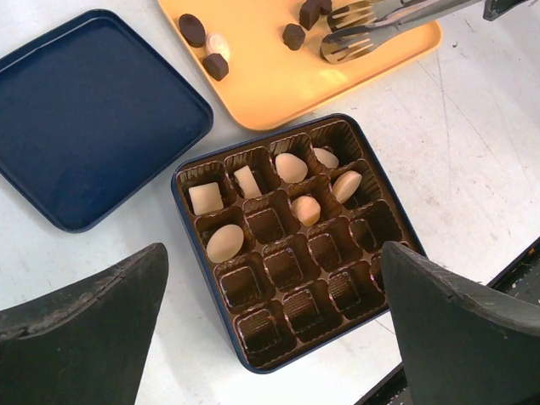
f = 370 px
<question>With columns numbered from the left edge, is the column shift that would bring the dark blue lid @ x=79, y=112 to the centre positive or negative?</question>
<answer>Positive</answer>
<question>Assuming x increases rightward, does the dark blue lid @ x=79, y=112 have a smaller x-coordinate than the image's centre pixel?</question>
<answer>Yes</answer>
